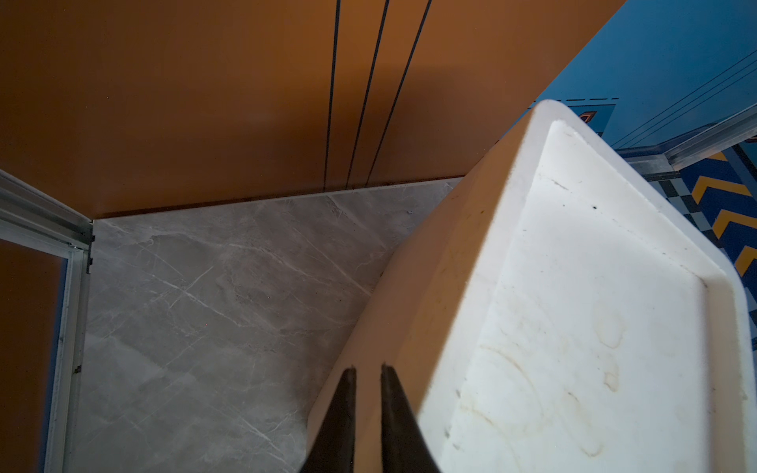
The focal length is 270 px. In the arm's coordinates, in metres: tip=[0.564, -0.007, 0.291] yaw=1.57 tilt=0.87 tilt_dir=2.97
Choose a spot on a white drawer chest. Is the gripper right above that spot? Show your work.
White drawer chest: pixel (574, 308)
Where the gripper would land: (330, 356)
Offset right in the image ≈ 0.120 m
Offset up in the image ≈ 0.029 m
Image right, in the arm's axes = (cos(yaw), sin(yaw)) = (cos(1.57), sin(1.57)) = (0.001, 1.000)
Image up, in the arm's axes = (-sin(yaw), cos(yaw)) = (-1.000, 0.001)
Move = offset right × image right + offset up × image up = 0.120 × (0.001, 1.000) + 0.029 × (-1.000, 0.001) = (-0.029, 0.120) m
Goal = tip + move = (0.564, -0.007) + (-0.029, 0.120) = (0.535, 0.113) m
Length of the move = √((-0.029)² + 0.120²) = 0.123 m
Lined up (within 0.02 m)? 0.123 ≥ 0.02, so no
